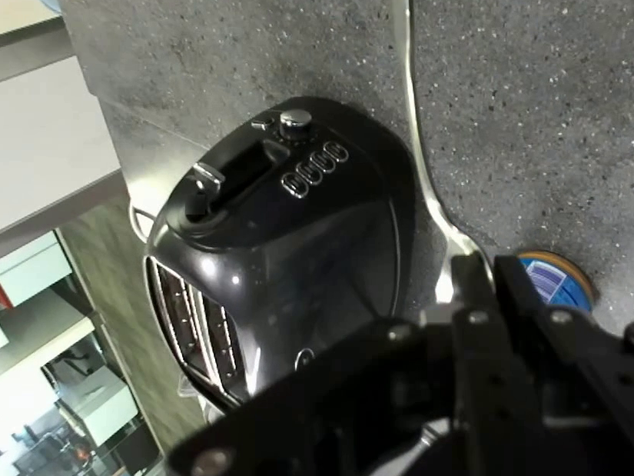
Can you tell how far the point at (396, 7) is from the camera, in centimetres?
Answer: I'd estimate 38.2cm.
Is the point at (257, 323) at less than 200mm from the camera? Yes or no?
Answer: no
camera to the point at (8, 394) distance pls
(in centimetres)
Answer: About 482.3cm from the camera.
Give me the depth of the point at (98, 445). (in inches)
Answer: 211.1in or so.
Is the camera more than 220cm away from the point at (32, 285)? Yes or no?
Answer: yes
